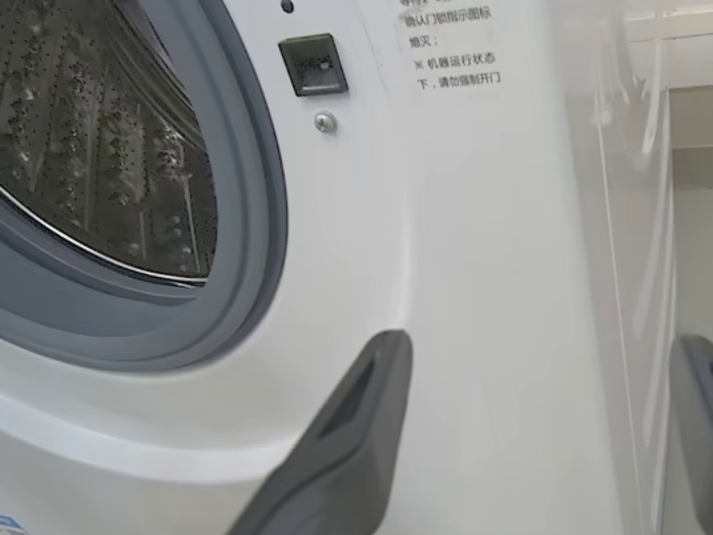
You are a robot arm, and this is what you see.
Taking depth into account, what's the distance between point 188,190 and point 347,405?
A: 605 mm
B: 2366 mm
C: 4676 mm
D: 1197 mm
A

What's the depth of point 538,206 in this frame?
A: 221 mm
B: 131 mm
A

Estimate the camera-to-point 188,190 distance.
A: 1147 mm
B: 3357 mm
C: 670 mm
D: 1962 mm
C

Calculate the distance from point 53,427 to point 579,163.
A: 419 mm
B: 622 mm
A

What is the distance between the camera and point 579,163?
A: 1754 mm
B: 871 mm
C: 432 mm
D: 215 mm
D

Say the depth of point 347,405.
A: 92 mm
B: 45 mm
A

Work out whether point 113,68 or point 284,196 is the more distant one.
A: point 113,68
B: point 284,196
A

